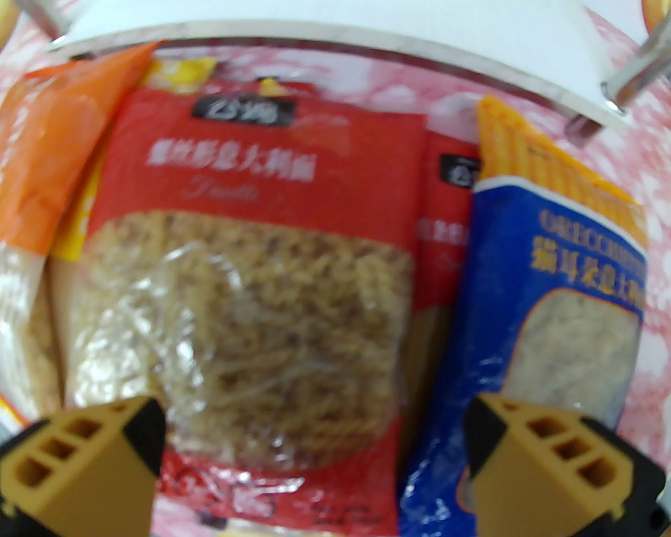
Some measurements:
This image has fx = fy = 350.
Does the end effector have to travel left to line up with the red bag near (251,293)?
yep
up or down in the cam view to aim at the red bag near (251,293)
up
gripper pushed 3cm where it points... still short of the red bag near (251,293)?
yep
